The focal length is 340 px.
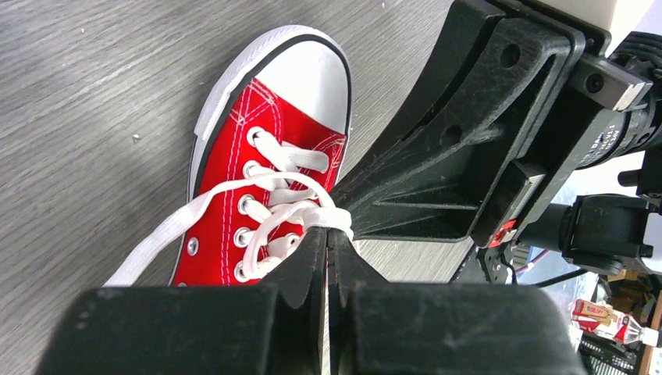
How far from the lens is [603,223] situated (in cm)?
36.7

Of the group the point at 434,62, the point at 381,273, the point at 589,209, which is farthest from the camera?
the point at 589,209

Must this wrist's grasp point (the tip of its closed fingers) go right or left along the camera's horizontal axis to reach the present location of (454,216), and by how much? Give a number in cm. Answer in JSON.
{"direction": "right", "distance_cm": 6.6}

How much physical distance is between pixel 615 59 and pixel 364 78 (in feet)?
0.51

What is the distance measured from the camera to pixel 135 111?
0.17 metres

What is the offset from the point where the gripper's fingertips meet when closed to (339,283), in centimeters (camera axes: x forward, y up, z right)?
(-7.0, -0.4, 0.5)

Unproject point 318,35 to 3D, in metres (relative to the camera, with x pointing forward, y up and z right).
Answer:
(0.176, 0.080, -0.007)

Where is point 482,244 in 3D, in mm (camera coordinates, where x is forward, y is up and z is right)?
(165, -27, 74)

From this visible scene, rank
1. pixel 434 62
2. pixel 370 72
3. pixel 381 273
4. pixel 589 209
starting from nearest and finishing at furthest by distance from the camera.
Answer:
pixel 434 62, pixel 370 72, pixel 381 273, pixel 589 209

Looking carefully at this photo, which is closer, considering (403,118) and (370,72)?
(403,118)

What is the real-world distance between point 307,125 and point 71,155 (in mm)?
111

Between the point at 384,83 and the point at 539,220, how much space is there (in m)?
0.30

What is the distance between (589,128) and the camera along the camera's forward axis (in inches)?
4.70

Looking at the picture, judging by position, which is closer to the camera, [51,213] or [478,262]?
[51,213]

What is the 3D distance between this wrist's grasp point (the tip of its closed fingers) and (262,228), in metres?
0.03

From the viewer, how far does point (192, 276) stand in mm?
148

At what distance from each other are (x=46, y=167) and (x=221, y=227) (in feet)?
0.26

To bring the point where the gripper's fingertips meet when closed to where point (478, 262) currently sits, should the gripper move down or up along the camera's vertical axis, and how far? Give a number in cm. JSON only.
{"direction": "down", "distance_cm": 7.5}

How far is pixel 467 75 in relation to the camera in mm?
133

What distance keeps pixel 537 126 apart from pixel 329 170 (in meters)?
0.11

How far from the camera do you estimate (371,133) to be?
10.83 inches

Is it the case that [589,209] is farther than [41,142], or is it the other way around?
[589,209]

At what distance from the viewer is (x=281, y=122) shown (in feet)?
0.55

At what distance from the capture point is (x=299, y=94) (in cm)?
17.3

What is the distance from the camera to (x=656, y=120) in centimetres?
15.0

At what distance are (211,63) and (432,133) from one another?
128 mm

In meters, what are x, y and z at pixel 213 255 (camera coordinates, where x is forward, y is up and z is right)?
(0.149, -0.030, -0.052)
